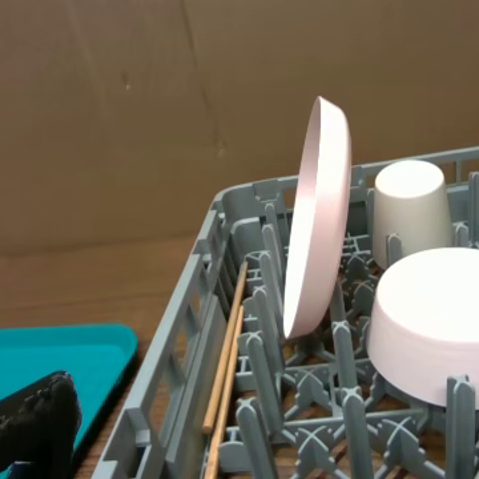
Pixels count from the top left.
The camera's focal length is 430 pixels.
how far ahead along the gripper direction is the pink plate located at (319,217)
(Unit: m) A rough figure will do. 0.16
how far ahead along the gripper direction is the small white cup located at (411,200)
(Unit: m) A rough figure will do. 0.26
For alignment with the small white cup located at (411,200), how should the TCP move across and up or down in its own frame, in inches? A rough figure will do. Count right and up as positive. (4, -2)
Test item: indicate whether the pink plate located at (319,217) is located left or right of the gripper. right
